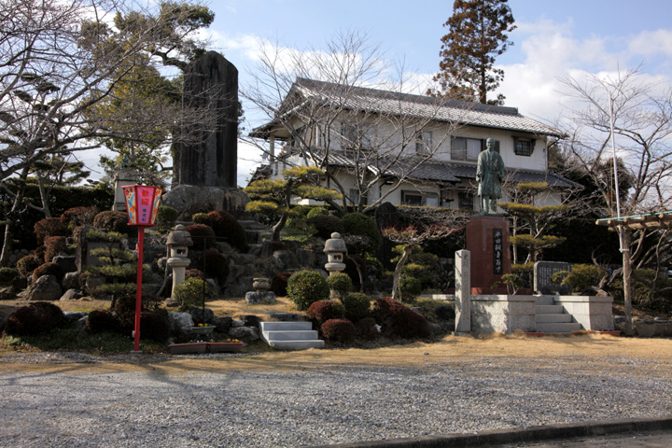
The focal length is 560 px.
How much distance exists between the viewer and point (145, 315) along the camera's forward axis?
32.7ft

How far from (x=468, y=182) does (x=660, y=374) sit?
1800cm

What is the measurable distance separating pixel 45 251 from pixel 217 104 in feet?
23.8

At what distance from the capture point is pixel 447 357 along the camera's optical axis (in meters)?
9.73

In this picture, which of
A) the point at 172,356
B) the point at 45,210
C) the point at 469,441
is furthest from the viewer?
the point at 45,210

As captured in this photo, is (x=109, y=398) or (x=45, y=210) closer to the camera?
(x=109, y=398)

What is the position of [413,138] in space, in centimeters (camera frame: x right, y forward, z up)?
(298, 2150, 331)

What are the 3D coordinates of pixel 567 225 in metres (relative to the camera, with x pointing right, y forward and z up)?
(9.41, 22.53, -0.06)

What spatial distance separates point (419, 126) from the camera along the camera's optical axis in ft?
67.7

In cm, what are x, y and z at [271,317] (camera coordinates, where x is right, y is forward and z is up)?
(-135, 1155, -195)

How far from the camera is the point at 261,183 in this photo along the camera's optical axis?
56.8ft

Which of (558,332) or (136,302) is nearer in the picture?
(136,302)

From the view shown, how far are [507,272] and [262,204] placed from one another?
7019mm

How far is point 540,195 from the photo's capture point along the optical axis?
2545 centimetres

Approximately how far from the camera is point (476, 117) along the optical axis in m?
28.1

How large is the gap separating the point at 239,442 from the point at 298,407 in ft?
3.72

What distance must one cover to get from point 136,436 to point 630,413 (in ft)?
15.6

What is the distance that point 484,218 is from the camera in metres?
14.8

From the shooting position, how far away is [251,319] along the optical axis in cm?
1137

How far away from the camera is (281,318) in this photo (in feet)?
37.9

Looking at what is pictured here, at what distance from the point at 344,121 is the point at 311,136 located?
1.46 metres

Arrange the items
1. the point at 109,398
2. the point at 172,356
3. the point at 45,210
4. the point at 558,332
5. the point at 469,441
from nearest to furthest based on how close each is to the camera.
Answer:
the point at 469,441 → the point at 109,398 → the point at 172,356 → the point at 558,332 → the point at 45,210
